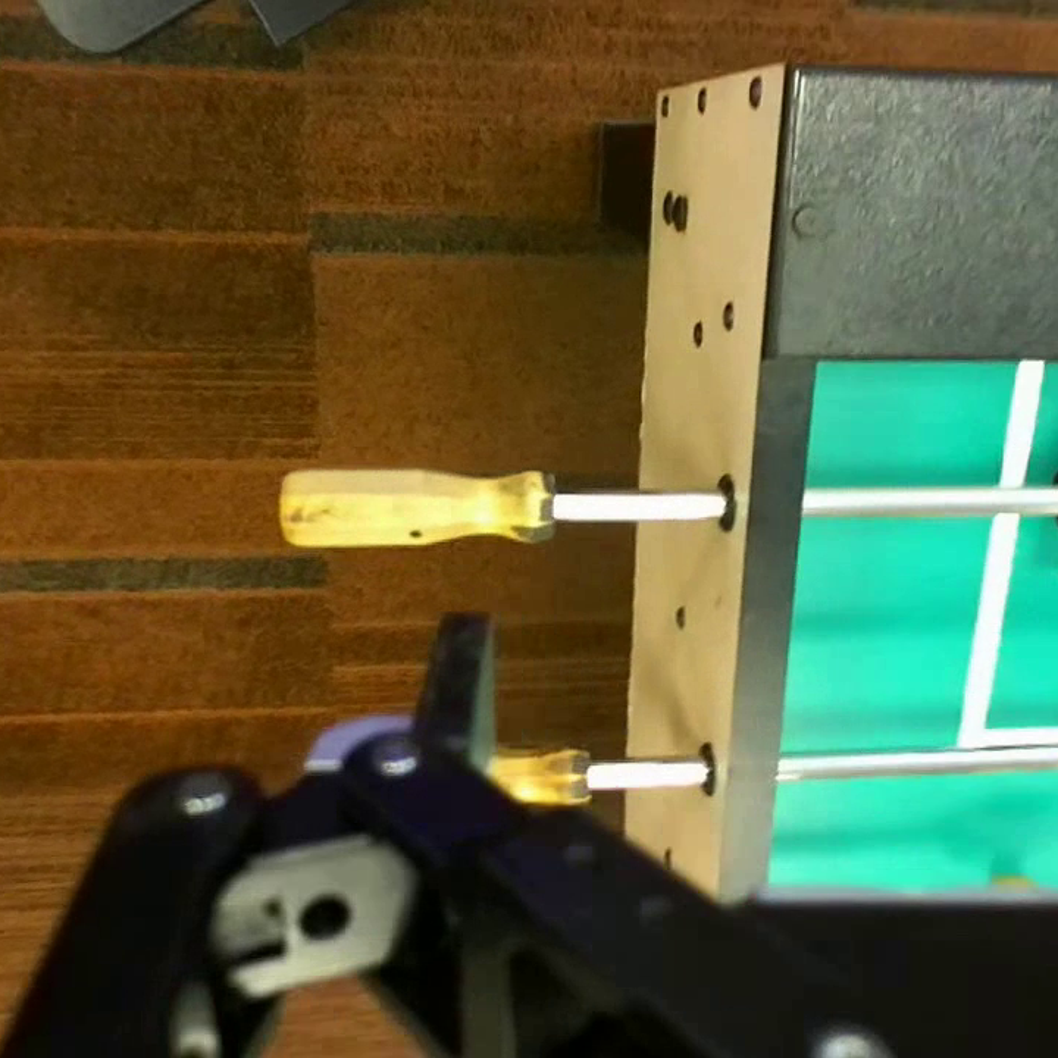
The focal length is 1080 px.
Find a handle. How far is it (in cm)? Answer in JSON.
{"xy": [350, 509], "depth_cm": 46.8}
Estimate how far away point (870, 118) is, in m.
0.458
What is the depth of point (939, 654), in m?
0.685
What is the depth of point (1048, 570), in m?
0.685
